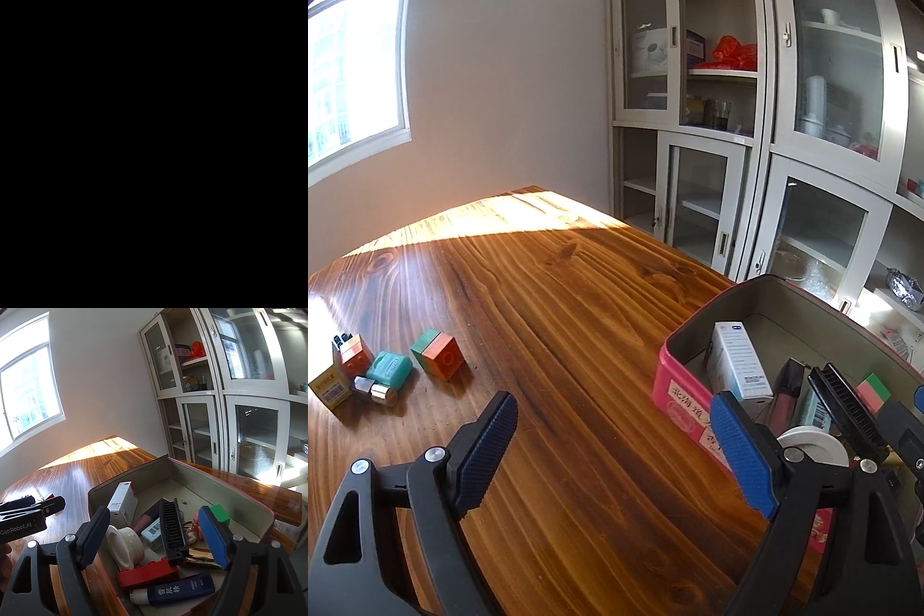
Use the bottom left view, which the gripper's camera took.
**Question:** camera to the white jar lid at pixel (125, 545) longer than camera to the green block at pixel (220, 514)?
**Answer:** No.

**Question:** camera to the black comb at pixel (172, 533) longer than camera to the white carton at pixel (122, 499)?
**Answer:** No.

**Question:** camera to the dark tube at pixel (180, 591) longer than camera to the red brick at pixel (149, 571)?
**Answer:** No.

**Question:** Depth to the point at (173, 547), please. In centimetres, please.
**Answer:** 12.9 cm.

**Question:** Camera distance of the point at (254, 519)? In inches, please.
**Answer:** 5.7 in.

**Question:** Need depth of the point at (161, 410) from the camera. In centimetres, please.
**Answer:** 154.1 cm.

